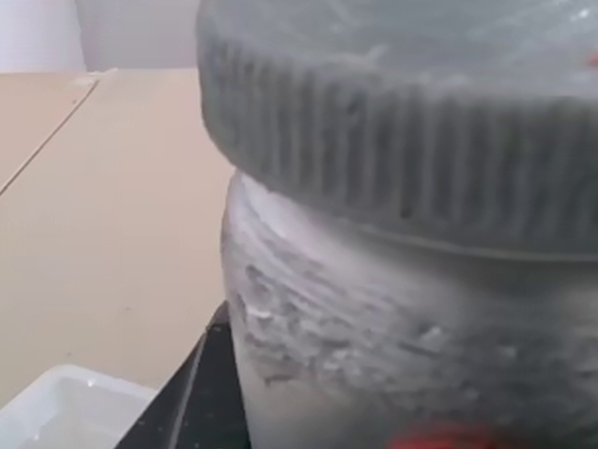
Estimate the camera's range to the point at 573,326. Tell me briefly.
Its depth is about 5.2 cm.
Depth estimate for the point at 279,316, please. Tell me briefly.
5.8 cm, roughly.
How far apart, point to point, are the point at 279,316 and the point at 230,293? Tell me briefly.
My estimate is 0.6 cm.
